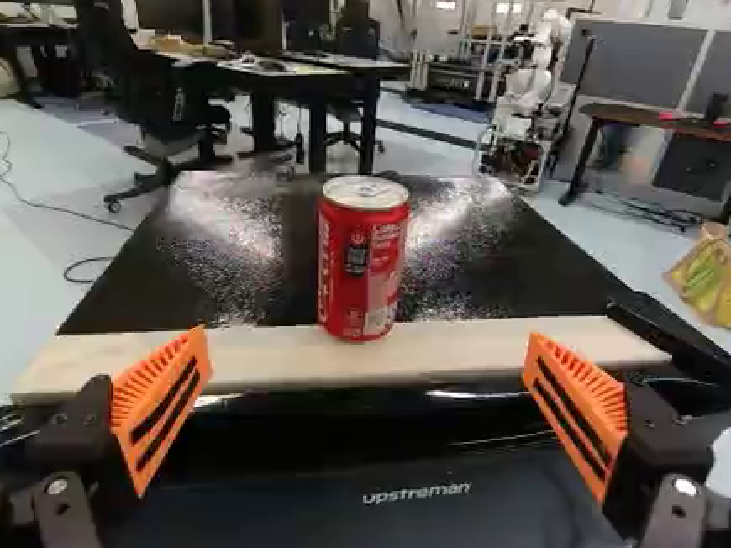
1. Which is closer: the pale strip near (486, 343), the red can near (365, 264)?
The red can
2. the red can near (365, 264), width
2.2 in
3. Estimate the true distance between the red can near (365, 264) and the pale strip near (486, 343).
4.6 in
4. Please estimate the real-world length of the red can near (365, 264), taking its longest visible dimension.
4.5 in
